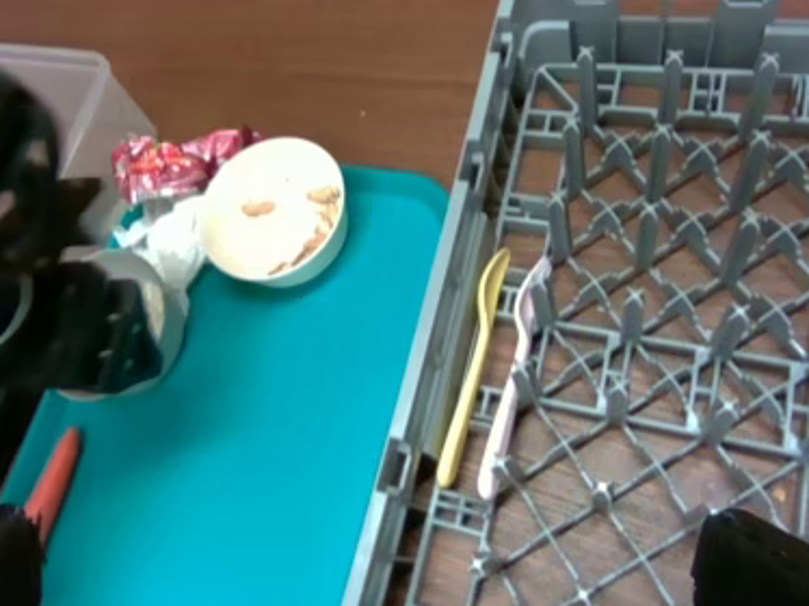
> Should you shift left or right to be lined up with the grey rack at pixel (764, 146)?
Right.
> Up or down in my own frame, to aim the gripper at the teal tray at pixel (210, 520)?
Down.
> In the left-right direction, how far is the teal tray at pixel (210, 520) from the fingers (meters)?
0.113 m to the left.
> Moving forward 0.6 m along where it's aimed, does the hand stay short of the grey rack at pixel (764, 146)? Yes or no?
No.
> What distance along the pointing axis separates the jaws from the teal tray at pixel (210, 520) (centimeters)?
About 31.2 cm.
